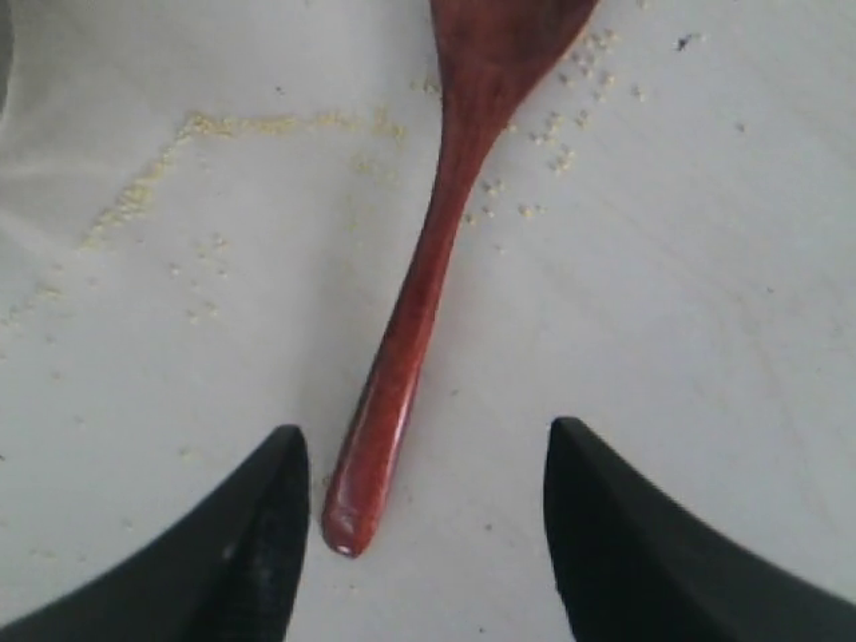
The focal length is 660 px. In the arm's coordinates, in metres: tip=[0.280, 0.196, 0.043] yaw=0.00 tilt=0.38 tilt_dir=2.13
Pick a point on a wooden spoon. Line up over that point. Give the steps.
Wooden spoon: at (498, 46)
Going straight down, the gripper lands at: (459, 410)
Gap right in the image: about 0.008 m
Gap up in the image: about 0.090 m
Image right, in the arm's axes = (cos(yaw), sin(yaw)) = (cos(0.00), sin(0.00)) = (1.000, 0.000)
Image up, in the arm's axes = (-sin(yaw), cos(yaw)) = (0.000, 1.000)
Move = gap right * image right + gap up * image up = 0.008 * (1.000, 0.000) + 0.090 * (0.000, 1.000) = (0.008, 0.090) m
New position = tip + move = (0.280, 0.196) + (0.008, 0.090) = (0.288, 0.286) m
Distance to move = sqrt(0.008^2 + 0.090^2) = 0.090 m
Lined up to begin with (within 0.02 m)? 0.090 >= 0.02, so no
